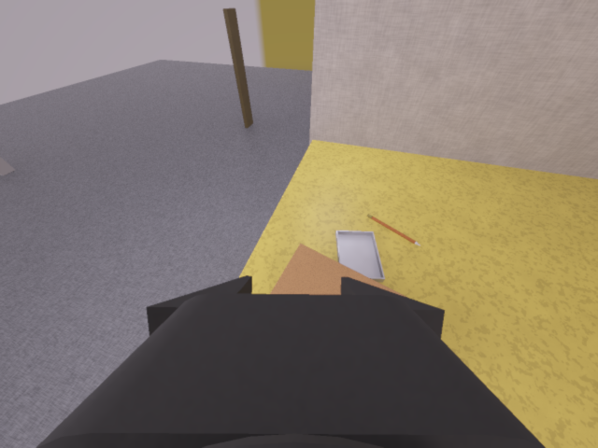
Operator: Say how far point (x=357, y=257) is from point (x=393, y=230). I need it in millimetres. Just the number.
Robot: 111
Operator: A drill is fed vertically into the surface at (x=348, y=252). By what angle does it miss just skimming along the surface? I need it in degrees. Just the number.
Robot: 90
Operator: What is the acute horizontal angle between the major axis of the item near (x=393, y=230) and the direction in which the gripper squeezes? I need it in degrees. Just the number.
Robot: 44
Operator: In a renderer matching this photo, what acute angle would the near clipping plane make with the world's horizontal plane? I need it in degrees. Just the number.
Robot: 42
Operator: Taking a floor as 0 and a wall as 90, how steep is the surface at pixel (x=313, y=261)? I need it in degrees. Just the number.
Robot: 19
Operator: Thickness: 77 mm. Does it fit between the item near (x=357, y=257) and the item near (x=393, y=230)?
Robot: No.
